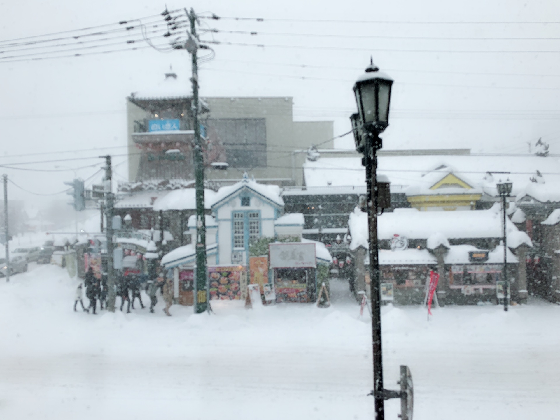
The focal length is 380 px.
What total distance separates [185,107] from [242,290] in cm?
1646

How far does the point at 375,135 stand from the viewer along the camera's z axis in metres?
4.73

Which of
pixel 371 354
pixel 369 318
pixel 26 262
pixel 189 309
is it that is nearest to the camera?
pixel 371 354

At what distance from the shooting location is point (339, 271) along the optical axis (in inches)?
1088

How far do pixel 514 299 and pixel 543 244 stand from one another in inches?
159

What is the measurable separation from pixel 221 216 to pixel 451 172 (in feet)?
46.6

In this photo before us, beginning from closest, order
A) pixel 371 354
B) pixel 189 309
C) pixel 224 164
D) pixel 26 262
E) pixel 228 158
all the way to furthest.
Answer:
pixel 371 354 < pixel 189 309 < pixel 224 164 < pixel 26 262 < pixel 228 158

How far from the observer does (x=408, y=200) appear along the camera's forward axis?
25844mm

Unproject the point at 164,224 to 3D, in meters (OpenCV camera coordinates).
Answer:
(-7.76, 0.99, 25.80)

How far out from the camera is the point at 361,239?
19312mm

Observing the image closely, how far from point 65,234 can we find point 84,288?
54294 mm

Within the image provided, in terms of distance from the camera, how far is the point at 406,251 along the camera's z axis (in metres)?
19.2

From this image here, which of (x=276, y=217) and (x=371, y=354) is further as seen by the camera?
(x=276, y=217)

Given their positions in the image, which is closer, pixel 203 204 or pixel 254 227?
pixel 203 204

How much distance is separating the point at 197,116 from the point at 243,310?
869cm

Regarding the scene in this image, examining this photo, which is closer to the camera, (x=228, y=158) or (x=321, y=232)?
(x=321, y=232)

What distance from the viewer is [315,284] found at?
1927 cm

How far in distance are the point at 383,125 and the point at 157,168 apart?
27215 mm

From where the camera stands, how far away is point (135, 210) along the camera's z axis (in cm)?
2802

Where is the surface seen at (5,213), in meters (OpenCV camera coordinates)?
(-20.03, 0.24, 28.05)

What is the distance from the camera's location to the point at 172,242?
25281 mm

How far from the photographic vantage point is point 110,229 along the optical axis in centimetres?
1688

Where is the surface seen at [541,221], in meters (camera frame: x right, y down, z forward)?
(13.98, 0.62, 20.53)
